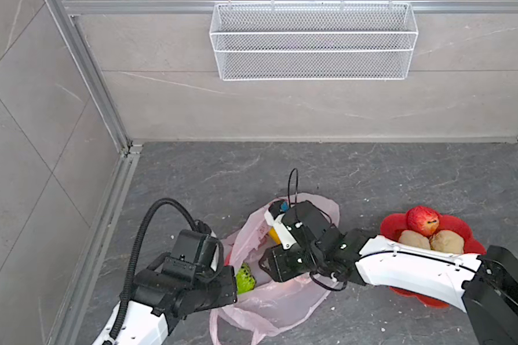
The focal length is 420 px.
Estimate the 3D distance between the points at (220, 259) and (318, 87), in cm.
61.9
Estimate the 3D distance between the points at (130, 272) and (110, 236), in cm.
54.9
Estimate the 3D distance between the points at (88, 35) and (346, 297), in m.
0.86
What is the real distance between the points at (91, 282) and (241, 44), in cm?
64.3
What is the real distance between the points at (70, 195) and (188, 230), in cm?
53.5
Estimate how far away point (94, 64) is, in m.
1.06
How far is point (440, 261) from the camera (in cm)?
55.6
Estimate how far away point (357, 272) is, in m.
0.64
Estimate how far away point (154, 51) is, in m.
1.04
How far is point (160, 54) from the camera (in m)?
1.04
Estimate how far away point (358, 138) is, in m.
1.25
